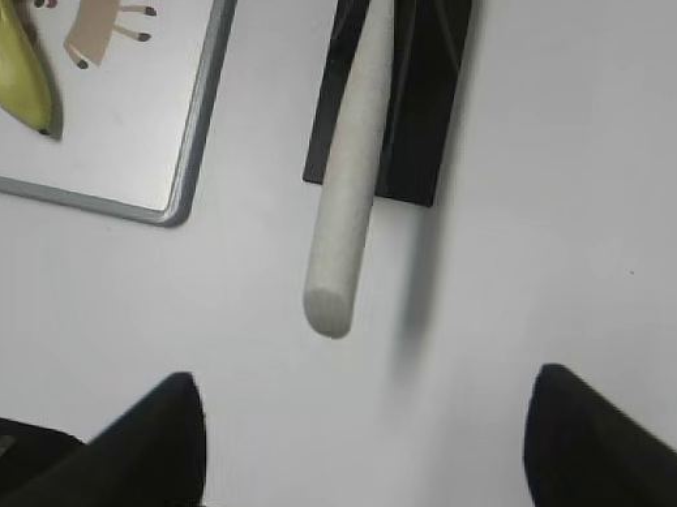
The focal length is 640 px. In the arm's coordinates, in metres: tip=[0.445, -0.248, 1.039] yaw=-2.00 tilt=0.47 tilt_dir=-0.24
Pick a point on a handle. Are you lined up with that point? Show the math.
Handle: at (351, 173)
Spot straight below the gripper: (403, 343)
Offset right in the picture ≈ -0.015 m
Offset up in the picture ≈ 0.070 m
Picture right, in the arm's axes = (cos(yaw), sin(yaw)) = (cos(-2.00), sin(-2.00)) = (-0.416, -0.909)
Picture up, in the arm's axes = (-sin(yaw), cos(yaw)) = (0.909, -0.416)
Move = offset right × picture right + offset up × picture up = -0.015 × (-0.416, -0.909) + 0.070 × (0.909, -0.416) = (0.070, -0.015) m
New position = tip + move = (0.445, -0.248) + (0.070, -0.015) = (0.515, -0.263) m
Distance to move = √(0.070² + (-0.015)²) = 0.072 m
Lined up (within 0.02 m)? 0.072 ≥ 0.02, so no
